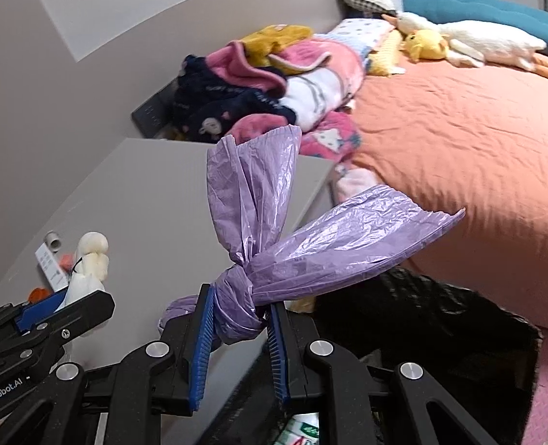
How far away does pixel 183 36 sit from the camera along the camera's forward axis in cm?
63.8

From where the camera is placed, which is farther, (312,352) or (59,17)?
(59,17)

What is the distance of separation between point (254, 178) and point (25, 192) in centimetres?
54.7

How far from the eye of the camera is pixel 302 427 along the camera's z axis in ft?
1.252

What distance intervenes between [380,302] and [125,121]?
625 mm

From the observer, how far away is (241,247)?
0.133m

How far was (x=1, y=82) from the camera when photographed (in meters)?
0.321

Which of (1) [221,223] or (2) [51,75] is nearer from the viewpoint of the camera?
(1) [221,223]

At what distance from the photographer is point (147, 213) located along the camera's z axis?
0.395 meters

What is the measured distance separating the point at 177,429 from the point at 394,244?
0.254 metres

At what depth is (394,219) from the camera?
0.143 metres

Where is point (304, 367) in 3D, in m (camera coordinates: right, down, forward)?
(0.009, 0.040, 0.074)

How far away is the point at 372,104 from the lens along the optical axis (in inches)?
35.27

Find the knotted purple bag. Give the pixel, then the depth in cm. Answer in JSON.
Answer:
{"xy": [265, 261], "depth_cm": 12.2}

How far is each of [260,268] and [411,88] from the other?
1063 millimetres

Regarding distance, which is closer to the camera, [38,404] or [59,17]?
[38,404]

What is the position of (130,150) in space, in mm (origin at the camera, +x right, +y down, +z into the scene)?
(-294, -149, 550)

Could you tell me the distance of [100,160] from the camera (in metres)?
0.564
